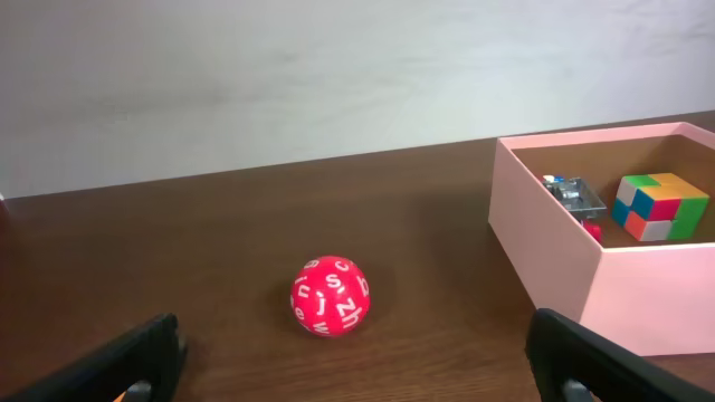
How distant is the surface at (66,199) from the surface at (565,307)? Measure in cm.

71.9 cm

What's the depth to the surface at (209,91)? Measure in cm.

56.0 cm

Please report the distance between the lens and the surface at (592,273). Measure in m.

0.222 m

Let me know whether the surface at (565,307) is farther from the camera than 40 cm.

nope

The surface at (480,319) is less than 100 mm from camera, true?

nope

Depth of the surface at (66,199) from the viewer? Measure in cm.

59.2 cm

